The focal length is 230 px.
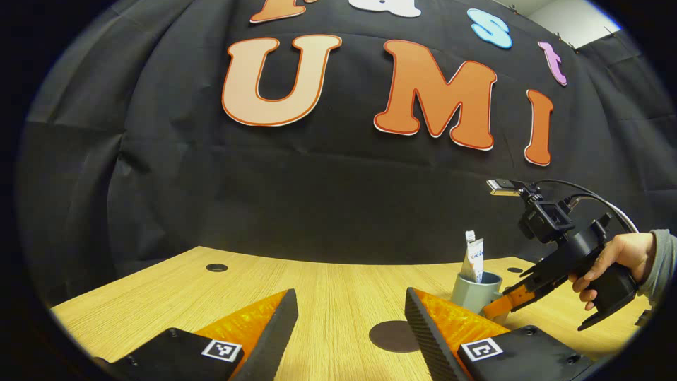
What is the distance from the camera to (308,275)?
1.742 ft

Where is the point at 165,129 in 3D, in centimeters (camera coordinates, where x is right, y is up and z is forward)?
(-50.5, 20.6, 49.3)

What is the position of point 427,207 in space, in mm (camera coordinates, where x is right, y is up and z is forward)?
(251, -53, 604)

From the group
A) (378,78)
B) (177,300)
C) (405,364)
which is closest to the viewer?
(405,364)

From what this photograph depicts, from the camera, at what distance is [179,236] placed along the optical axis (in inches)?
21.68

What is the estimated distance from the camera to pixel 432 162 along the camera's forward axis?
577 mm

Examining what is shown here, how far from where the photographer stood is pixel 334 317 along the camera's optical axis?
0.345m

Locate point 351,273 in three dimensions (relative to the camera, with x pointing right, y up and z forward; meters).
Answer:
(0.033, -0.253, 0.567)

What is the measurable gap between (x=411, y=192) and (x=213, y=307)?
560 mm

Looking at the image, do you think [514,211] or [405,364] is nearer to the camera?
[405,364]

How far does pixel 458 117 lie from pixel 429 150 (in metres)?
0.148

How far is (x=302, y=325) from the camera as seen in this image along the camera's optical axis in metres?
0.308

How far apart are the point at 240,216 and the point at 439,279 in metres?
0.587

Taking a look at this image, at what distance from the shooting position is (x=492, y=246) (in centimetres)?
63.6

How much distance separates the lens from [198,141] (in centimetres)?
53.9

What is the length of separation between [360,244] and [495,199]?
0.469 metres

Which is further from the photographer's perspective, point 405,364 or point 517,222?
point 517,222

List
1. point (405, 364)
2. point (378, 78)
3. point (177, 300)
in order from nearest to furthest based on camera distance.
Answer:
point (405, 364), point (177, 300), point (378, 78)

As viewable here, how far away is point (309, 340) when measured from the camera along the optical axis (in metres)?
0.266

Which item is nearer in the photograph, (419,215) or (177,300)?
(177,300)

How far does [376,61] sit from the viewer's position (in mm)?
522

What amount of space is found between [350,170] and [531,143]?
0.654 m

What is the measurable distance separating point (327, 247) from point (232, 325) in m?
0.539
